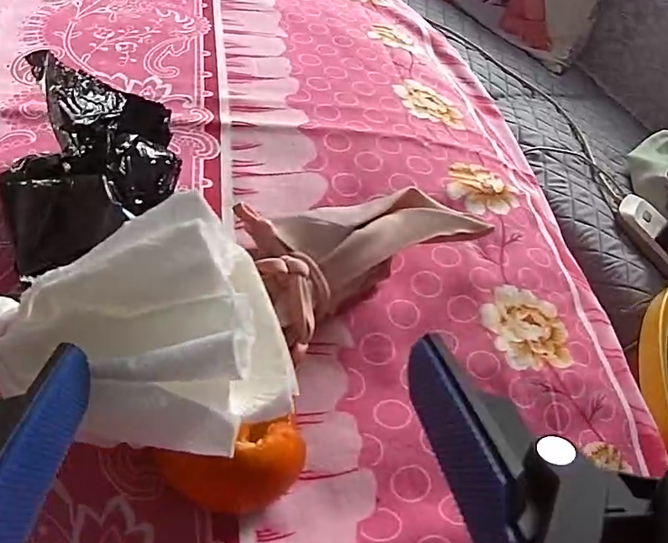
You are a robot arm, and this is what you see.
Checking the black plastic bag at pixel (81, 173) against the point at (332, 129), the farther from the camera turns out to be the point at (332, 129).
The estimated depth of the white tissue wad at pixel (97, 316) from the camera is 4.5in.
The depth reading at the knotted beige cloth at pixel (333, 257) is 7.9in.
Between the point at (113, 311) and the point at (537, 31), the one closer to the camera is the point at (113, 311).
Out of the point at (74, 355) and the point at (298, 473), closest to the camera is the point at (74, 355).
